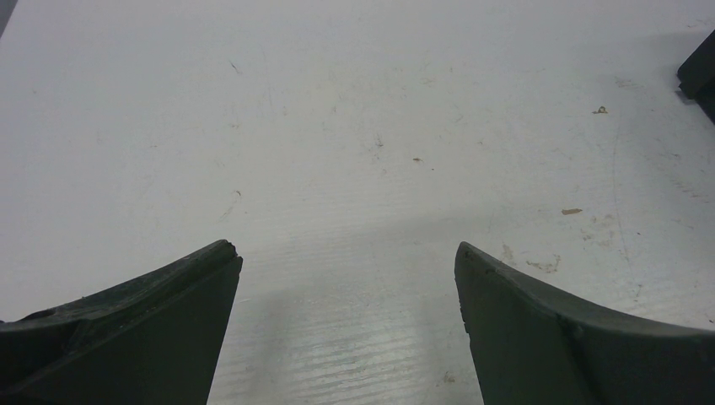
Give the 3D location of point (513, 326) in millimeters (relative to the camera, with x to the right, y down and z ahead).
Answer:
(42, 32, 97)

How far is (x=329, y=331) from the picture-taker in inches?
7.26

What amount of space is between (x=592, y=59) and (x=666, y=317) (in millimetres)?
200

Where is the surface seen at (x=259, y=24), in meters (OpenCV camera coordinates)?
(-0.082, -0.155, 0.307)

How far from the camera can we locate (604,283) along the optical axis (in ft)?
0.640

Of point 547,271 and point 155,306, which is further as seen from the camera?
point 547,271

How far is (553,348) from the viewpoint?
0.078m

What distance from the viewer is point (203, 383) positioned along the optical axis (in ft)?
0.373

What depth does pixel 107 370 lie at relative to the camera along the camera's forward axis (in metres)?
0.068

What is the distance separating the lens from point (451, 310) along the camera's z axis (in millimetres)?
189

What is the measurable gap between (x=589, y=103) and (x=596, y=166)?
57 millimetres

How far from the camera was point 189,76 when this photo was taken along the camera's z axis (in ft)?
0.905

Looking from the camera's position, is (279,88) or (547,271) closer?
(547,271)

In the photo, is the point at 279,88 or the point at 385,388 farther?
the point at 279,88

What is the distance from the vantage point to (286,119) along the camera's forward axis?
0.833 feet

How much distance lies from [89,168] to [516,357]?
26.4 centimetres

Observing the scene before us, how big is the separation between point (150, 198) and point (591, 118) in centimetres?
29.8

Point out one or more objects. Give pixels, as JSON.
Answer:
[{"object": "bin", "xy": [700, 76]}]
